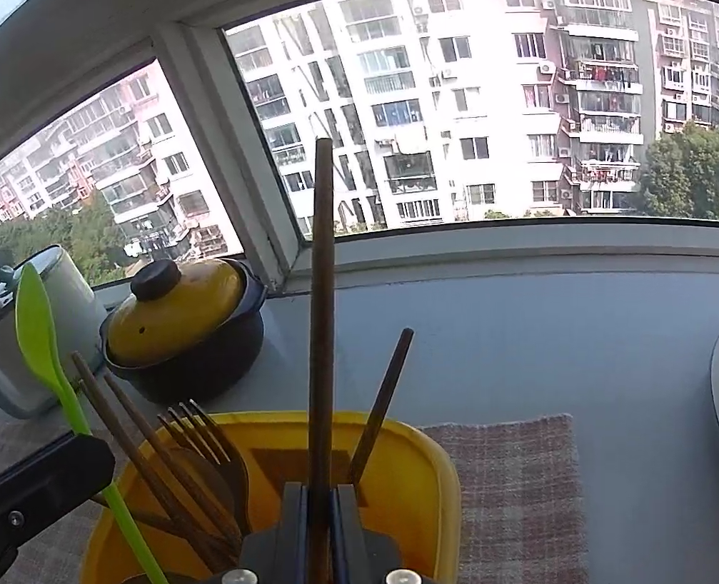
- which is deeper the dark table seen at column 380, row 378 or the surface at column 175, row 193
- I can't tell, because I don't see any dark table.
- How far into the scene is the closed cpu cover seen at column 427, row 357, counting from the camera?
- I don't see any closed cpu cover in this image.
- Point to the yellow utensil holder.
- column 421, row 456
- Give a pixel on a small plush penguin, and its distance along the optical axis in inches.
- I can't answer that: there isn't a small plush penguin in the photo.
- So how far is the surface at column 149, row 542 from the surface at column 403, row 479?
- Around 4.7 inches
- Is there a checked cloth in this image? True or false?
- True
- How much more depth does the surface at column 632, row 290 have than the wooden fork seen at column 200, row 431?
- Around 8.6 inches
